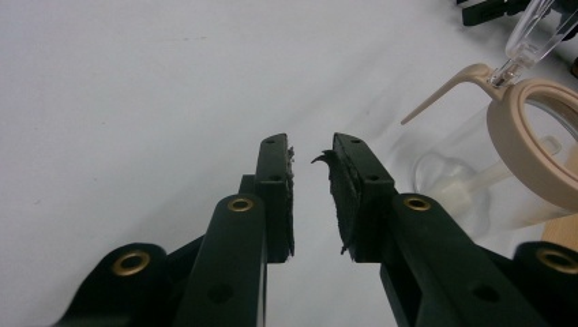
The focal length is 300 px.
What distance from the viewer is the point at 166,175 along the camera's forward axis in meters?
0.187

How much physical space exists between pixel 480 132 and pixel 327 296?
0.144 meters

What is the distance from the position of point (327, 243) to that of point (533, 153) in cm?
12.3

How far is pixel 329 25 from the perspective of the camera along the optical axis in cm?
30.3

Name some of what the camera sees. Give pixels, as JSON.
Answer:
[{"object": "lid", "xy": [539, 27]}, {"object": "beige ring", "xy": [526, 141]}, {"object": "jar", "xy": [469, 184]}]

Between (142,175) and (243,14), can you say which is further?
(243,14)

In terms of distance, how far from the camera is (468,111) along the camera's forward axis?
30.0 centimetres

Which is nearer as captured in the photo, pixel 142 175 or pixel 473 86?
pixel 142 175

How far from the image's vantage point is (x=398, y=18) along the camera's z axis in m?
0.345

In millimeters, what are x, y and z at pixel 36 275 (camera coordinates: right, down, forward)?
(-125, 55, 145)

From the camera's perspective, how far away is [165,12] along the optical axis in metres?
0.250

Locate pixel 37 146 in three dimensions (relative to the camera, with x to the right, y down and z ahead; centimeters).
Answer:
(-14.9, -1.0, 17.4)

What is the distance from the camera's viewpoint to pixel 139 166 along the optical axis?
0.184 m

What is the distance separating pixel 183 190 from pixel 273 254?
0.118 meters

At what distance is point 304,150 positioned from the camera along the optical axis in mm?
224

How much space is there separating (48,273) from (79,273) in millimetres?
14

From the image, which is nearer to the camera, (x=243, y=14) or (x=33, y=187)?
(x=33, y=187)

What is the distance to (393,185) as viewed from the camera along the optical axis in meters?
0.079
